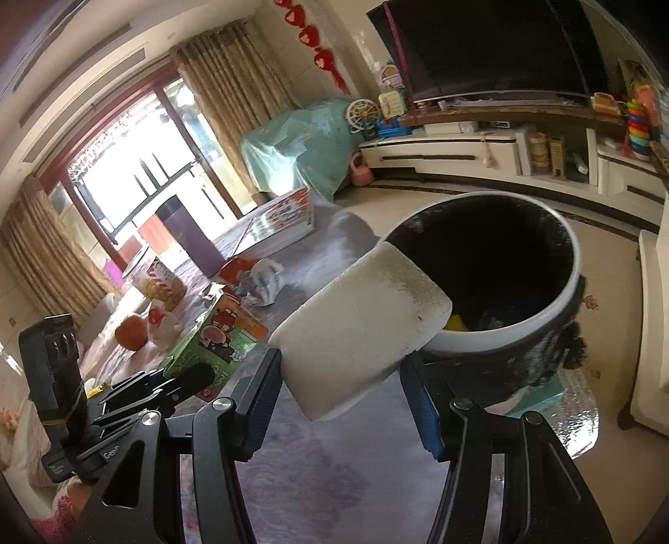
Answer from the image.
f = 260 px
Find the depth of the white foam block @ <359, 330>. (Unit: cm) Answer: Around 11.2 cm.
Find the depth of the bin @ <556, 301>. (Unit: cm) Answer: Around 11.7 cm.
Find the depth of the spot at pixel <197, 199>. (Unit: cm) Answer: Around 295.1 cm.
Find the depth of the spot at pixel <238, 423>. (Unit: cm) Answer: Around 7.0 cm.
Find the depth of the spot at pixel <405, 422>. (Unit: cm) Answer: Around 14.6 cm.
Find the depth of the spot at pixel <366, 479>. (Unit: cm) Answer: Around 12.3 cm.
